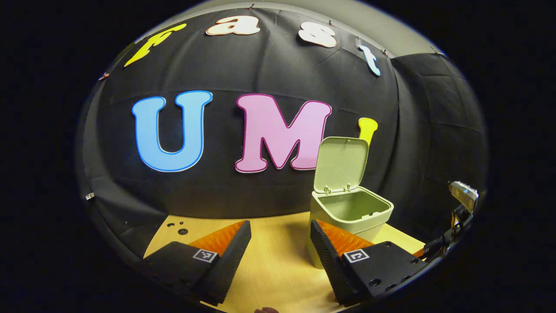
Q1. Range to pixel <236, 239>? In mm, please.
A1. 96 mm

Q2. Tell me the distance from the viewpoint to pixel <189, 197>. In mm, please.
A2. 459 mm

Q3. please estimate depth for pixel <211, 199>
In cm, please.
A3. 48.8 cm

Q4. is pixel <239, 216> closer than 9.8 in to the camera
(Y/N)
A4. N

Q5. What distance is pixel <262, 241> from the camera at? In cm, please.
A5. 46.8 cm

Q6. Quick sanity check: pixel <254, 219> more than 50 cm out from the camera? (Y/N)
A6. Y

